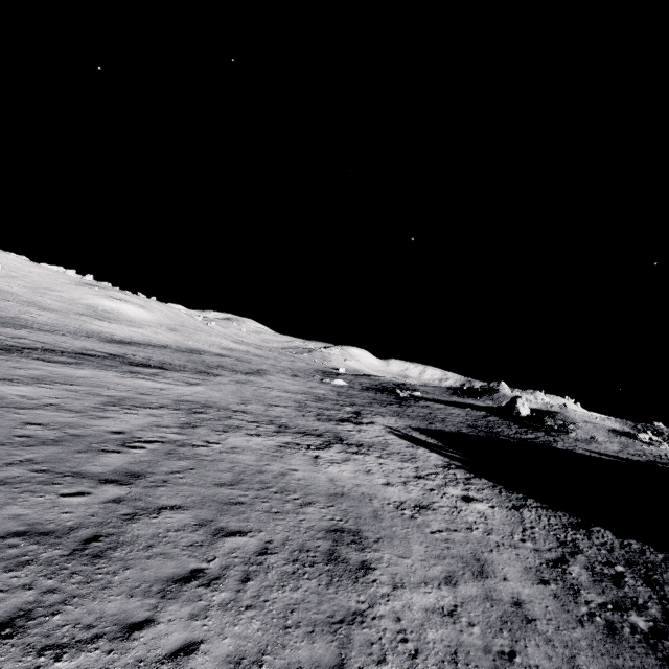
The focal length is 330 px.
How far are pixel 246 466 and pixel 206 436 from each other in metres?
4.06

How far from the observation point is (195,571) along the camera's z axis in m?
8.57

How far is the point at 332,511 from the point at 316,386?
152 feet

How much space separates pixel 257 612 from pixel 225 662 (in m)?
1.41

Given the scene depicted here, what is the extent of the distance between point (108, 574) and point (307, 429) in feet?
63.5

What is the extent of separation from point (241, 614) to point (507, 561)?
1104 centimetres

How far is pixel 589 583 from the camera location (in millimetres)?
13172

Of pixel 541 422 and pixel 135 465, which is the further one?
pixel 541 422

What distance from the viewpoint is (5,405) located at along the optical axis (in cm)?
1573

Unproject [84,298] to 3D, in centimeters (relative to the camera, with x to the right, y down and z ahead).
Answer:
(-5543, -798, 7406)

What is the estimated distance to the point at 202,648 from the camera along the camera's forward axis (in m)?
6.60

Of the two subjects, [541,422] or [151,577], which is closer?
[151,577]

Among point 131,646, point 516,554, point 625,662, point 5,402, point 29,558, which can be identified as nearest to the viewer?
point 131,646

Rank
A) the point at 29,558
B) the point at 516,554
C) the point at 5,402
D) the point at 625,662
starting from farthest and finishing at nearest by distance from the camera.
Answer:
the point at 5,402 > the point at 516,554 > the point at 625,662 > the point at 29,558

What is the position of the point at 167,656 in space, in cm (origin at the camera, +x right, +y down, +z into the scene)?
(-312, 604, 627)

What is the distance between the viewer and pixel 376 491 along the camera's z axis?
1731cm

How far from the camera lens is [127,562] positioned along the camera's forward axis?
27.0 feet

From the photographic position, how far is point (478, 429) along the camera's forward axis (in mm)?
43750

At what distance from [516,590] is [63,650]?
42.3 feet

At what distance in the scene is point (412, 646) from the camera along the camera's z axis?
8023 mm

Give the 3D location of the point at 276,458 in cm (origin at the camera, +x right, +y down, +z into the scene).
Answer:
(-317, 676, 1827)

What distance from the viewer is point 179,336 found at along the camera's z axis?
259ft

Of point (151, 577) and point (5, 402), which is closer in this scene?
point (151, 577)
